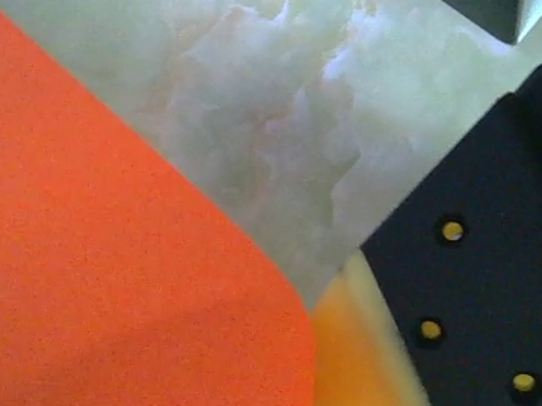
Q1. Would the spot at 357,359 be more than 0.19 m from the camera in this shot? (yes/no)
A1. no

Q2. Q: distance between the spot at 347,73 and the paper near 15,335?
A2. 0.130 m

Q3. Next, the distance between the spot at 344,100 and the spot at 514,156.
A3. 0.110 m

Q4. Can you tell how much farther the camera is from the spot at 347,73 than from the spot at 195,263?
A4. 0.047 m

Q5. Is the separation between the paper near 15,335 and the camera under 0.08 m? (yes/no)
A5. no

